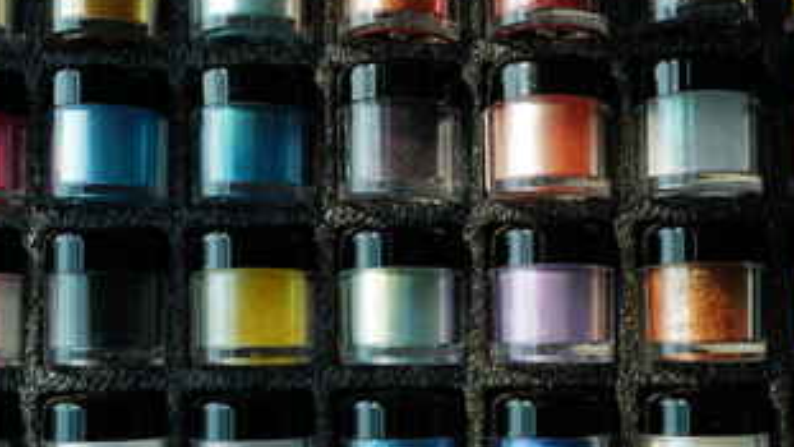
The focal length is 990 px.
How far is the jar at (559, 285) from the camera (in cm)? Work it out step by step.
Opposite edges: (552, 222), (551, 364)
True size ≈ 3.9 cm
Apparent size = √((552 - 551)² + (364 - 222)²) = 142 px
Distance = focal length · true size / apparent size = 990 · 3.9 / 142 = 27.2 cm
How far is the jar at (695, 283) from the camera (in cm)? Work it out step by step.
Opposite edges: (702, 222), (702, 362)
True size ≈ 3.8 cm
Apparent size = 362 - 222 = 140 px
Distance = focal length · true size / apparent size = 990 · 3.8 / 140 = 26.9 cm
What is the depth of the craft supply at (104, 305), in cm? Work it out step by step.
Opposite edges: (104, 230), (104, 366)
True size ≈ 3.7 cm
Apparent size = 366 - 230 = 136 px
Distance = focal length · true size / apparent size = 990 · 3.7 / 136 = 26.9 cm
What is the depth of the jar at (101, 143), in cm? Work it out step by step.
Opposite edges: (108, 67), (108, 202)
True size ≈ 3.7 cm
Apparent size = 202 - 67 = 135 px
Distance = focal length · true size / apparent size = 990 · 3.7 / 135 = 27.1 cm
